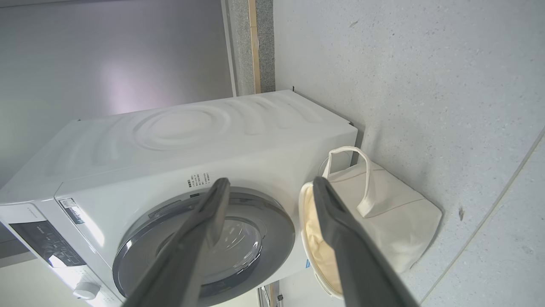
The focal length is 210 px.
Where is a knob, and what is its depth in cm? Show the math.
Pixel: (86, 291)
Edge pixels: (75, 288), (97, 293)
Span in the image = √((97 − 75)² + (293 − 288)²) = 23 px
True span ≈ 5.2 cm
Depth = focal length × true span / span in the image = 210 × 5.2 / 23 = 47.5 cm
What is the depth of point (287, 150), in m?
0.51
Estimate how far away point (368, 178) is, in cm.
38.5
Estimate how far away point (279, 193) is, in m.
0.57
